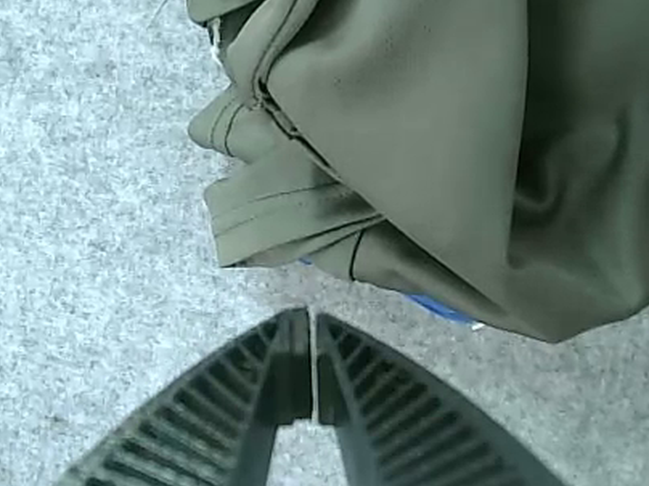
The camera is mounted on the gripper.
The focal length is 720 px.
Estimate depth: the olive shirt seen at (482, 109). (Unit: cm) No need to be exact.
18 cm
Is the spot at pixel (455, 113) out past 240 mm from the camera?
no
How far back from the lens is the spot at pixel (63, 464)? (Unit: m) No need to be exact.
0.34 m
